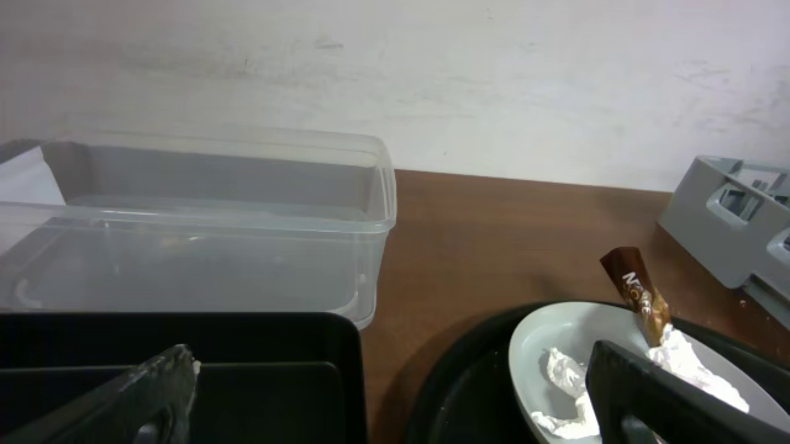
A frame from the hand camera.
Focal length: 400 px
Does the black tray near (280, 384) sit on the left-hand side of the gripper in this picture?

Yes

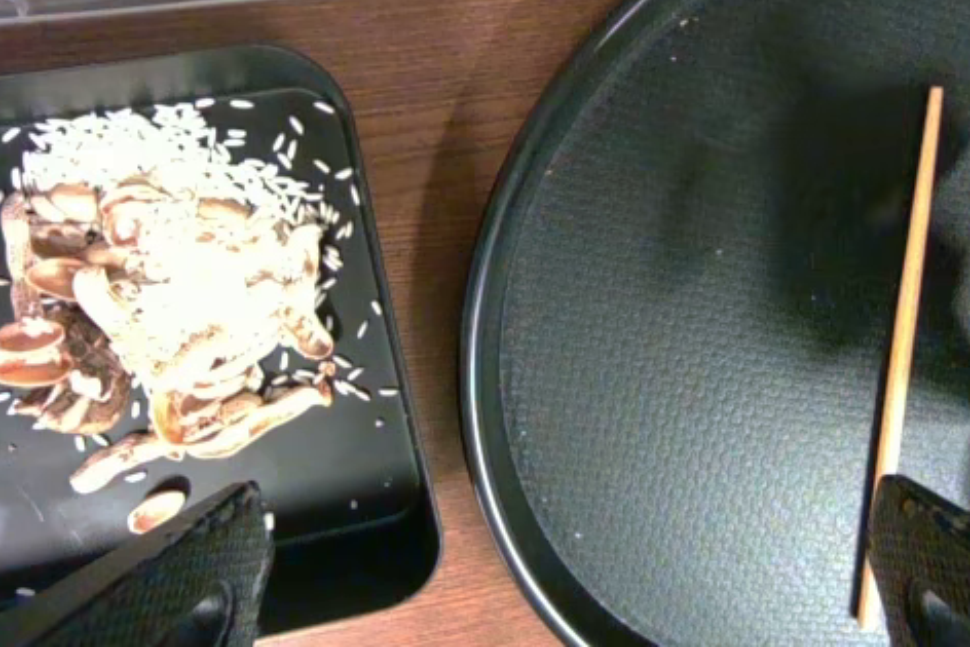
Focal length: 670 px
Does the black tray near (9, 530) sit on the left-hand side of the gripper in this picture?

Yes

